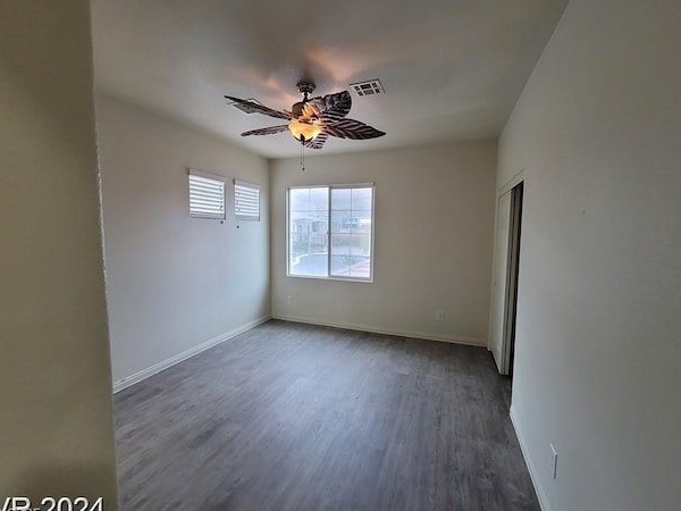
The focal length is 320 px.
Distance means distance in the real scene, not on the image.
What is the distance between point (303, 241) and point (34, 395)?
15.7ft

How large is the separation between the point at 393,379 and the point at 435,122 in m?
2.79

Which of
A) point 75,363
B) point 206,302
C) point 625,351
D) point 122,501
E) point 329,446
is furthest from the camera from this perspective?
point 206,302

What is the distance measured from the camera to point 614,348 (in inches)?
45.9

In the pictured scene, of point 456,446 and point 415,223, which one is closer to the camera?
point 456,446

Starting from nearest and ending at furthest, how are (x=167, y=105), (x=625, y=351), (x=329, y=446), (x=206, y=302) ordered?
(x=625, y=351) < (x=329, y=446) < (x=167, y=105) < (x=206, y=302)

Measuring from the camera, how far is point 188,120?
11.3 ft

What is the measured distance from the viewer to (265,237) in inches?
208

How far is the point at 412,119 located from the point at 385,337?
291 cm

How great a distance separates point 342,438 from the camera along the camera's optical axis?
2.37 meters

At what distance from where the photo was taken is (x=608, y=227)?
1245mm

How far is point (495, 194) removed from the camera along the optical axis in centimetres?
414

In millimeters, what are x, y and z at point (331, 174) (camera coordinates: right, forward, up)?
(-139, 4953, 1261)

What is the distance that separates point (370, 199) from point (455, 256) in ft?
4.79

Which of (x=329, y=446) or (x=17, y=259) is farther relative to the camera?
(x=329, y=446)

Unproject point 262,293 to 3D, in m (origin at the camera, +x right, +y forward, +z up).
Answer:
(-1.31, 5.28, -0.64)

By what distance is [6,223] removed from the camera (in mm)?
487

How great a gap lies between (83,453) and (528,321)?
2587 millimetres

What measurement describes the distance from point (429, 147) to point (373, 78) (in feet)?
7.02

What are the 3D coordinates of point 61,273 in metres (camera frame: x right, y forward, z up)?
(-0.51, 0.57, -0.03)

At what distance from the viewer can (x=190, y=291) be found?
383 centimetres

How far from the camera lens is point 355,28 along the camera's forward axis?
1886 millimetres
